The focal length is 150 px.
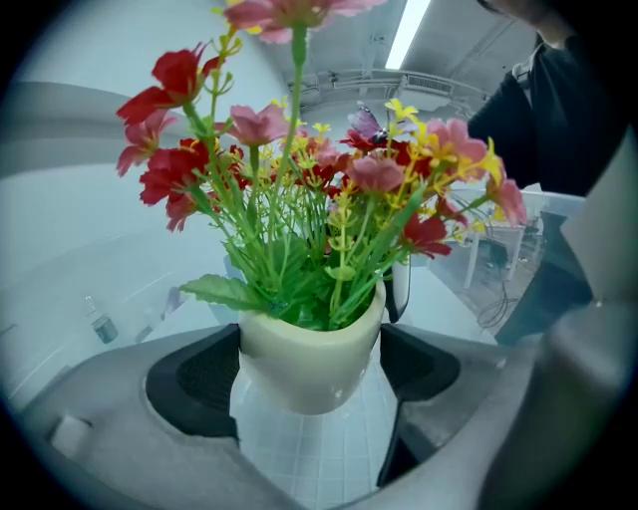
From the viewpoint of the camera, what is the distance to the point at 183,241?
54.3 cm

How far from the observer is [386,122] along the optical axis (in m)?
2.19

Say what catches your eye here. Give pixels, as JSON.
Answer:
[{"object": "small cream pot", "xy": [311, 359]}]

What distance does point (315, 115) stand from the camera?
237.9cm

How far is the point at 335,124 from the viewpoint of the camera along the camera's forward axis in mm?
2402
